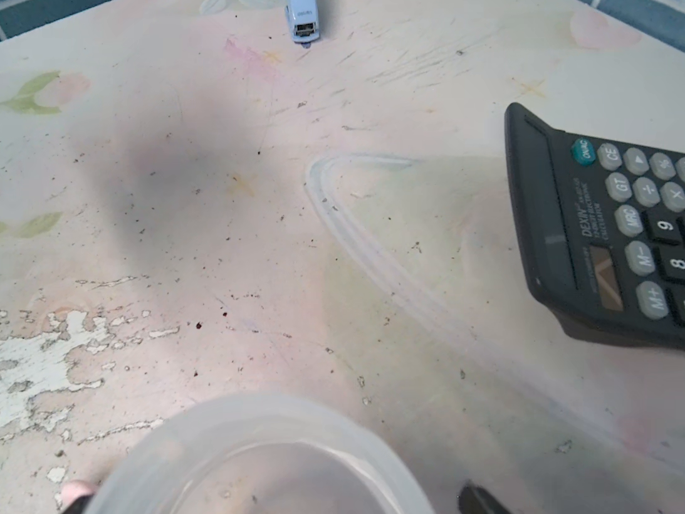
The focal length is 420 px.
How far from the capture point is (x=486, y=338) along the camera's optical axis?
22.6cm

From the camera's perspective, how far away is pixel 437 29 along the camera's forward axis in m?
0.377

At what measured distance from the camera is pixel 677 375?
0.737 ft

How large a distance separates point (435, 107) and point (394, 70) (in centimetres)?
4.9

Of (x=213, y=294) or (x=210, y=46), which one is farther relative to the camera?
(x=210, y=46)

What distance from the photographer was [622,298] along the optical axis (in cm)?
21.5

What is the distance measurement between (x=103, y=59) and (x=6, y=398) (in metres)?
0.274

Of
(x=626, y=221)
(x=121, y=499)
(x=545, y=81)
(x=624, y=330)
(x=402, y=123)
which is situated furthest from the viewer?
(x=545, y=81)

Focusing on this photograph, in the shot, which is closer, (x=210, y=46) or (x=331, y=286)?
(x=331, y=286)

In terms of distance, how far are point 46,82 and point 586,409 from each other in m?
0.421

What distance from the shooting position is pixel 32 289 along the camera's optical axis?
0.710 ft

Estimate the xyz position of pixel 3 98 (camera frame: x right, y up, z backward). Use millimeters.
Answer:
(-276, 121, -303)

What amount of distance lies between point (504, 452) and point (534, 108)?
22.6 cm

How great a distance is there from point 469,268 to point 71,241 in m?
0.234

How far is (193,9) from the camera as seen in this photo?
382mm

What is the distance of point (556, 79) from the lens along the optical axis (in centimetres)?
34.6

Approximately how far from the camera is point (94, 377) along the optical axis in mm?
194

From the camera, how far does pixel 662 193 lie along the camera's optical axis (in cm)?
25.7

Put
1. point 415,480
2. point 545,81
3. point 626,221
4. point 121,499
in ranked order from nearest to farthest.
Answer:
point 121,499, point 415,480, point 626,221, point 545,81

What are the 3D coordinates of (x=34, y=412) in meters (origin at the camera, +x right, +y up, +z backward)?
(-0.151, -0.071, -0.182)

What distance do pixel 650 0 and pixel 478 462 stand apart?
398 mm

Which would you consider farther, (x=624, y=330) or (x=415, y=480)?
(x=624, y=330)

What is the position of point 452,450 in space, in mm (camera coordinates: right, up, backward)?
(46, -79, -195)
